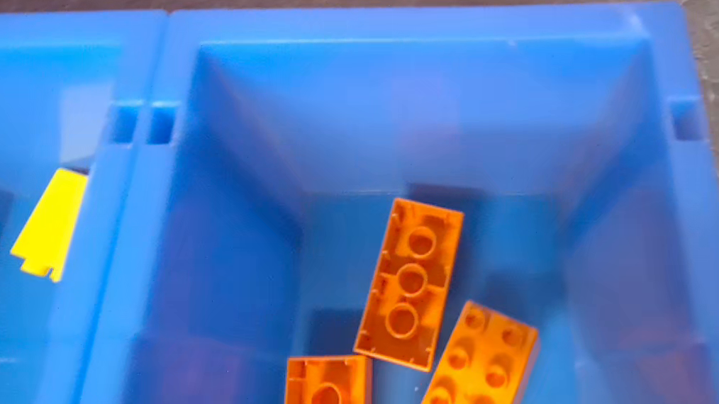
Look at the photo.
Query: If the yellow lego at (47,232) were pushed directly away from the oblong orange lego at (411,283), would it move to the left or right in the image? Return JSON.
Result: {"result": "left"}
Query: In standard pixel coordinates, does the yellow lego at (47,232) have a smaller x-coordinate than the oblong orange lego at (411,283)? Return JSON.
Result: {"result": "yes"}
